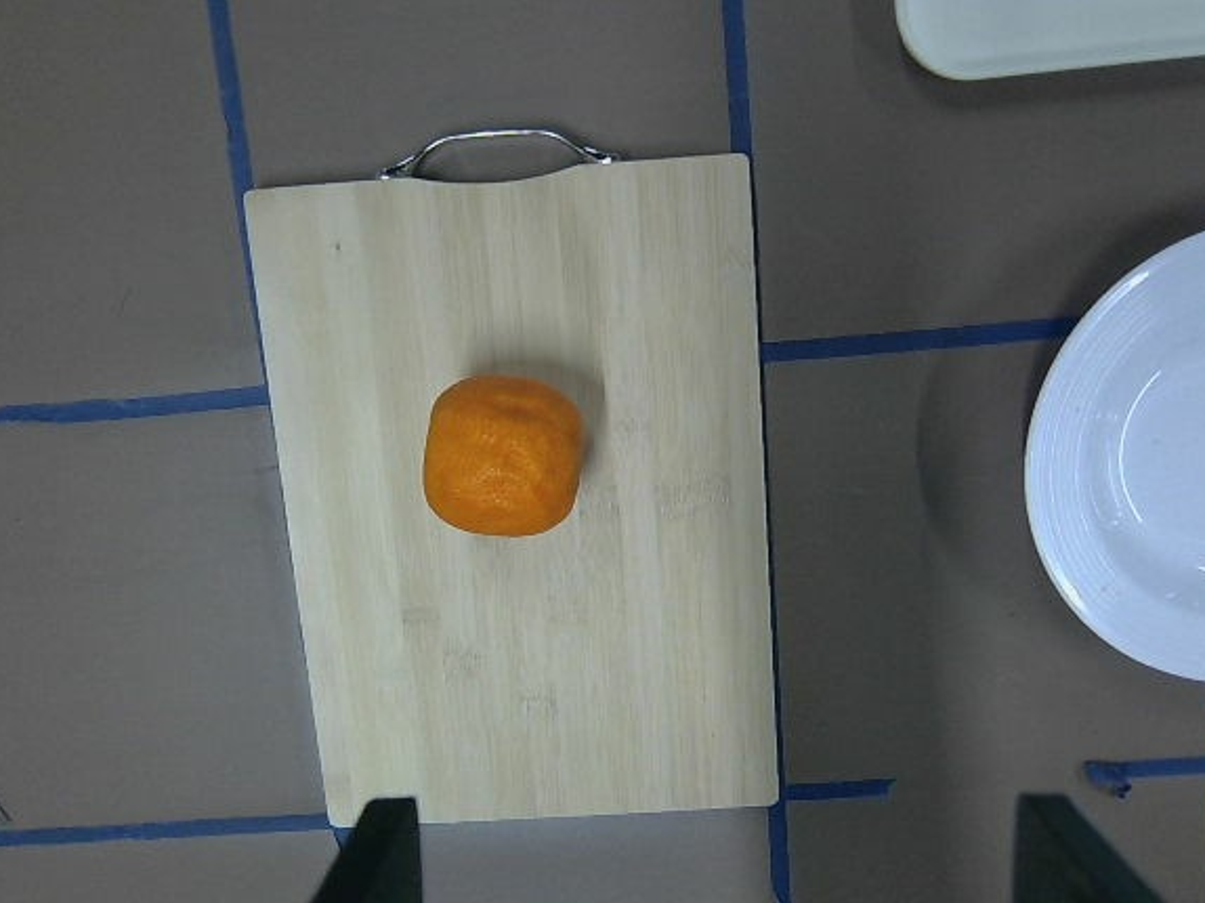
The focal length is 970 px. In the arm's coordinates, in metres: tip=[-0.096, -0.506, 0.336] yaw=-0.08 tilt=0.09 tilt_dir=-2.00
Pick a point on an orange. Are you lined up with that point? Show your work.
Orange: pixel (506, 452)
Going straight down, the gripper lands at: (678, 464)
Offset right in the image: about -0.075 m
Offset up in the image: about 0.016 m
Image right, in the arm's axes = (cos(yaw), sin(yaw)) = (cos(-0.08), sin(-0.08)) = (0.997, -0.080)
Image up, in the arm's axes = (-sin(yaw), cos(yaw)) = (0.080, 0.997)
Move = offset right * image right + offset up * image up = -0.075 * (0.997, -0.080) + 0.016 * (0.080, 0.997) = (-0.073, 0.022) m
New position = tip + move = (-0.096, -0.506) + (-0.073, 0.022) = (-0.169, -0.484) m
Distance to move = sqrt((-0.073)^2 + 0.022^2) = 0.076 m
Lined up (within 0.02 m)? 0.076 >= 0.02, so no
